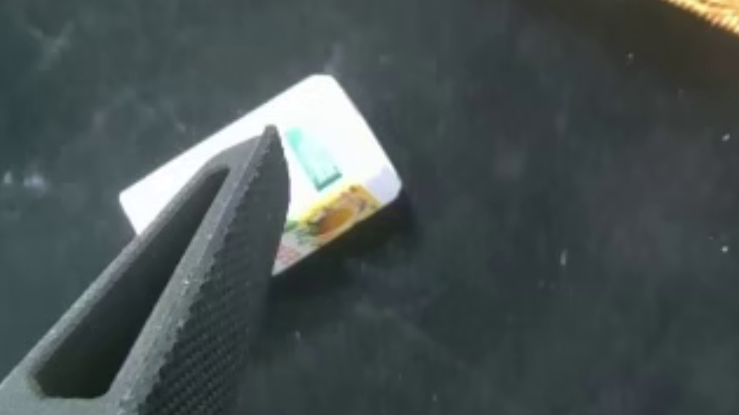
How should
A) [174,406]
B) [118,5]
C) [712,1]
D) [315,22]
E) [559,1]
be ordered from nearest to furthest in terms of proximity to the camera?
[174,406] → [712,1] → [559,1] → [315,22] → [118,5]

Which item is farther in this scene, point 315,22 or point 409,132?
point 315,22

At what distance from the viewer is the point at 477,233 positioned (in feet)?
0.893

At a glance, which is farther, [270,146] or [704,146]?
[704,146]

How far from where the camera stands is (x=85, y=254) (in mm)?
313

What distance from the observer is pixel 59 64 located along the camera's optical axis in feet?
1.108

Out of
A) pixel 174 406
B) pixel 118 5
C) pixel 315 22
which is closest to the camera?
pixel 174 406

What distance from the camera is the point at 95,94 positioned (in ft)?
1.080

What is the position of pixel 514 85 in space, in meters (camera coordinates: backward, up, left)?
(-0.281, 0.046, -0.055)

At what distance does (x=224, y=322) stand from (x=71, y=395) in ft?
0.075

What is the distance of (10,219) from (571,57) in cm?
22.7

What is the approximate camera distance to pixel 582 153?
0.879 feet

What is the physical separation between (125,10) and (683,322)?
25.4 centimetres

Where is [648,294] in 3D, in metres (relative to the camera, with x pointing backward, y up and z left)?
(-0.250, -0.030, -0.096)

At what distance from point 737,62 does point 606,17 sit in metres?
0.051

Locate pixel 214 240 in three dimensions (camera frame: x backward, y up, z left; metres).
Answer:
(-0.106, -0.004, 0.020)

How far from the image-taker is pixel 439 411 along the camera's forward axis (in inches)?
10.30

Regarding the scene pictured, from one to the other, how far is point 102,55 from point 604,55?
20.3 cm

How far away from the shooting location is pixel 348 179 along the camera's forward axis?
0.253m

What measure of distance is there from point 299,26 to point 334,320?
11.7cm

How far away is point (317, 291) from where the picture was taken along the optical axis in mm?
284

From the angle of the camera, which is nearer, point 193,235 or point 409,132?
point 193,235

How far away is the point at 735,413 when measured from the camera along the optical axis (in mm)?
233
